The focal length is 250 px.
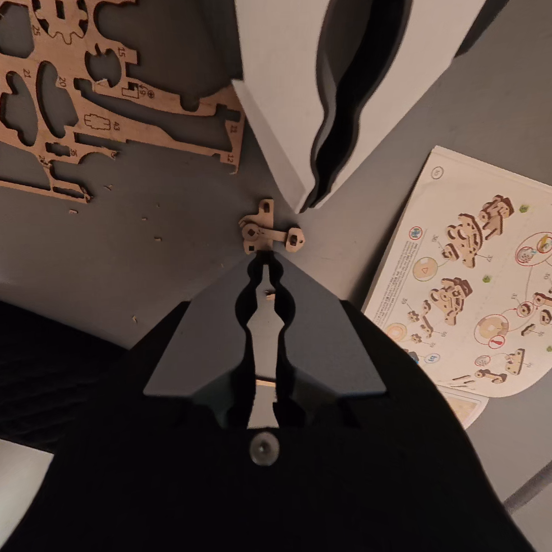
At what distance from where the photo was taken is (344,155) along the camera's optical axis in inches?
3.43

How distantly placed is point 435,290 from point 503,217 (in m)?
0.055

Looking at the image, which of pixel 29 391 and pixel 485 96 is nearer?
pixel 485 96

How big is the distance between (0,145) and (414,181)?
22.6cm

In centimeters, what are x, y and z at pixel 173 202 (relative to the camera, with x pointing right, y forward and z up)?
(-6.0, 14.4, 4.3)

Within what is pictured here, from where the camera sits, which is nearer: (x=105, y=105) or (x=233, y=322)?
(x=233, y=322)

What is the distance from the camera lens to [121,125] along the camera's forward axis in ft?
0.405

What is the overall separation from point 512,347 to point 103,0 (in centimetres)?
29.4

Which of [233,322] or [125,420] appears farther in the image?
[233,322]

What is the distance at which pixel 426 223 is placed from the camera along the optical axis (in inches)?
5.83

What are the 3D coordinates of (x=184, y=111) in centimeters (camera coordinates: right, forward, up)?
(-4.6, 12.1, 8.1)

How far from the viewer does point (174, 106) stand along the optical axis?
0.396 feet

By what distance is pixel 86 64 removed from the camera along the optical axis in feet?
0.375

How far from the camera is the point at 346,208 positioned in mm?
148

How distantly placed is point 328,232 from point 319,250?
0.012 m

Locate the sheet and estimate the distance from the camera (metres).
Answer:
(67, 105), 0.122 metres

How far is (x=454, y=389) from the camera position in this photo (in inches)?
8.22

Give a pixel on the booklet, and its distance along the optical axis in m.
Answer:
(474, 282), 0.159 m

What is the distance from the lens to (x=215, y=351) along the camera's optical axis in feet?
0.246
